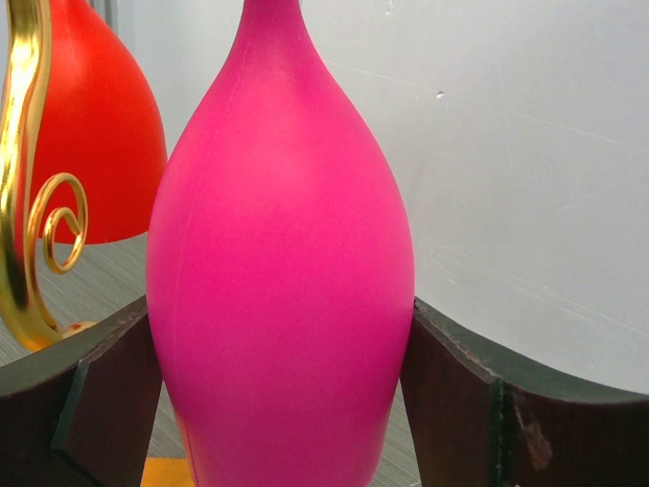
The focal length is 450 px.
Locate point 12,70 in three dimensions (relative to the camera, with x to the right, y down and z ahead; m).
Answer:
(-0.080, -0.044, 0.109)

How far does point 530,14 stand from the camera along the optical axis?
358mm

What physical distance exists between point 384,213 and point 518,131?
0.34 metres

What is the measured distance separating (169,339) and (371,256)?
48mm

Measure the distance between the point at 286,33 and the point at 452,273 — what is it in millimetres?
404

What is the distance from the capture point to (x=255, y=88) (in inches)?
3.55

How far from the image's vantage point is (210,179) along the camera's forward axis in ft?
0.29

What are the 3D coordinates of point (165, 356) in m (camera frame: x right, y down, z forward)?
(-0.037, 0.026, 0.101)

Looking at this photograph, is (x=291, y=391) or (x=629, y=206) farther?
(x=629, y=206)

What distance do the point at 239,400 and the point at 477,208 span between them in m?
0.37

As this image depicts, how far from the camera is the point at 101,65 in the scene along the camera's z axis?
0.648 ft

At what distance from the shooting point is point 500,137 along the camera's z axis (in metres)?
0.40

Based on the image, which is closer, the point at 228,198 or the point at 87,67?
the point at 228,198

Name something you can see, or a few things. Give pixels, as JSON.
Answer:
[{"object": "wine glass rack", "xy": [20, 148]}, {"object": "pink wine glass", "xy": [278, 202]}, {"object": "red glass", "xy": [106, 148]}]

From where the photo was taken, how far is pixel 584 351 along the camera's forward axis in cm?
41.9

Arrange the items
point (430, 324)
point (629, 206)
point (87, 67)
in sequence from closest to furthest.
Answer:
point (430, 324), point (87, 67), point (629, 206)

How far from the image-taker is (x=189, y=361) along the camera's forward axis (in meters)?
0.09

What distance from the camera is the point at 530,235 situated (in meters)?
0.41
